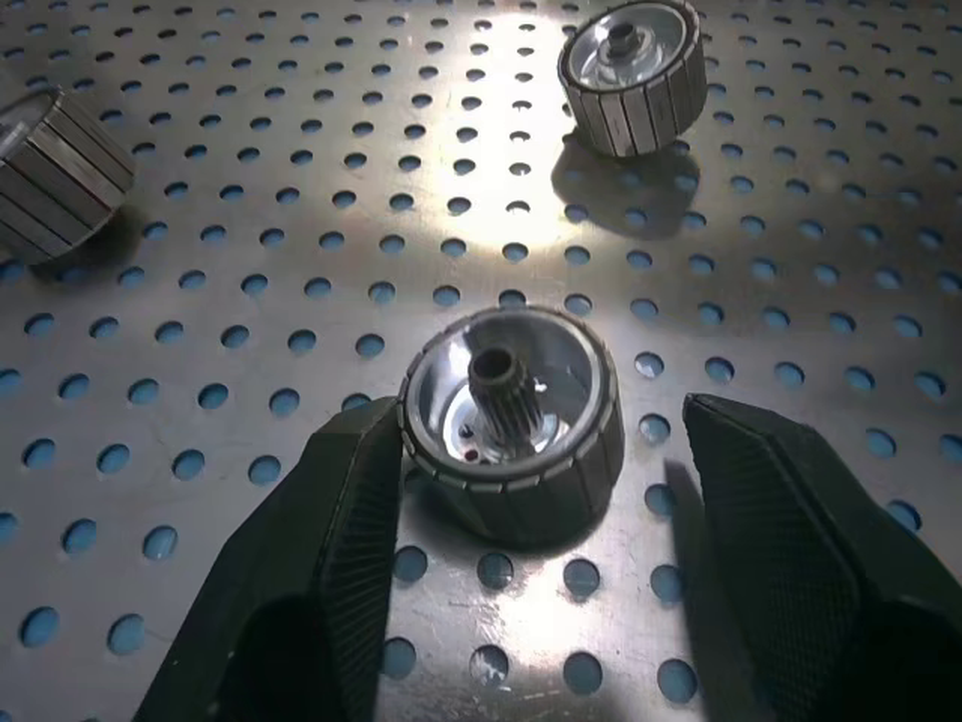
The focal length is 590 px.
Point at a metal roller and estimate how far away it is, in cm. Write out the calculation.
Location: (633, 63)
Edge pixels: (566, 89), (704, 68)
Apparent size = sqrt((704 - 566)^2 + (89 - 68)^2) = 140 px
Actual size ≈ 3.5 cm
Distance from the camera = focal length * actual size / apparent size = 590 * 3.5 / 140 = 14.8 cm
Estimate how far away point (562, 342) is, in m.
0.103
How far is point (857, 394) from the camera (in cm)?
12.1
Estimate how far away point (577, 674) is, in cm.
9.2
